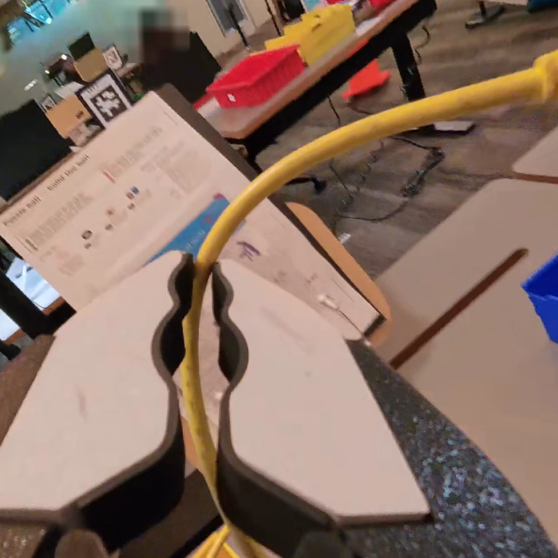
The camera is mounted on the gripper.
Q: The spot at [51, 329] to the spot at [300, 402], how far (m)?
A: Best guess: 0.86 meters.
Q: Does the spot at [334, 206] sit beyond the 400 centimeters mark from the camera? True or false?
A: False.
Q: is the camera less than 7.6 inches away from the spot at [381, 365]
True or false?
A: True.
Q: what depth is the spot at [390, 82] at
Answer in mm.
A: The spot at [390, 82] sits about 3552 millimeters away.
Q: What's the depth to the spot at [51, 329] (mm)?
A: Approximately 817 millimeters.
